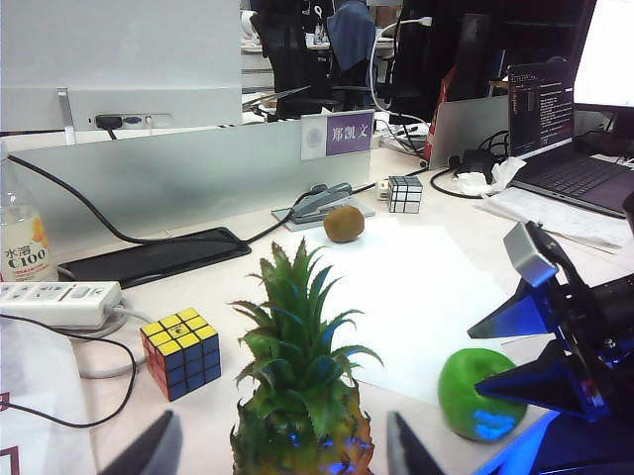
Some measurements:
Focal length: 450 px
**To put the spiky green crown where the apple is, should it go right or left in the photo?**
Right

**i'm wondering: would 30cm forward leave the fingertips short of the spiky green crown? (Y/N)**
N

